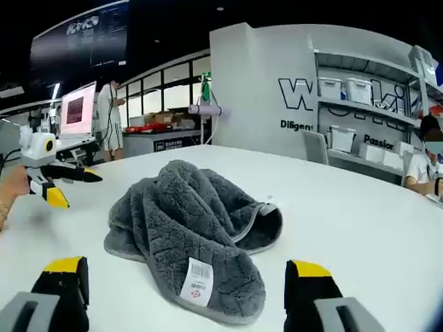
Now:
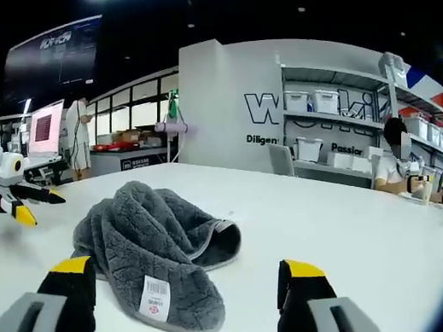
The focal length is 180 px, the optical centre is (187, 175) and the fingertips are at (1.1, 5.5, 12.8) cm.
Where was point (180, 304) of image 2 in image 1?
[223, 288]
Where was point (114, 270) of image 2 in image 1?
[156, 252]
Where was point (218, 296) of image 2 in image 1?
[260, 281]
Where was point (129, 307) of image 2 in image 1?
[169, 291]
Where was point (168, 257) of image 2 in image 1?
[213, 239]
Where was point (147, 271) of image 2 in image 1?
[192, 253]
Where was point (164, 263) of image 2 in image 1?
[209, 245]
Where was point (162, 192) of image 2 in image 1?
[206, 172]
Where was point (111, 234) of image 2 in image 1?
[155, 213]
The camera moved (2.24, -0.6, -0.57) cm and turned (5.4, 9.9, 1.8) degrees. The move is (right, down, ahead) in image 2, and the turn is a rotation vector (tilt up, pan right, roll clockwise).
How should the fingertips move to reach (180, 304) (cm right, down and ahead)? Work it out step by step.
Match in image 1: (223, 288)
Lens distortion: too large to triangulate
Estimated depth ≈ 16.0 cm
Right of the camera ≈ -0.8 cm
Down from the camera ≈ 14.1 cm
From the fingertips = (right, down, depth) - fingertips = (-0.8, 14.1, 16.0) - (1.1, 5.5, 12.8) = (-1.9, 8.6, 3.2) cm
If I closed now, would that point be between the fingertips? no
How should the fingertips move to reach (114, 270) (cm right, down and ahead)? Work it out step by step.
Match in image 1: (156, 252)
Lens distortion: too large to triangulate
Estimated depth ≈ 17.6 cm
Right of the camera ≈ -8.5 cm
Down from the camera ≈ 11.1 cm
From the fingertips = (right, down, depth) - fingertips = (-8.5, 11.1, 17.6) - (1.1, 5.5, 12.8) = (-9.6, 5.6, 4.8) cm
If I closed now, would that point be between the fingertips? no
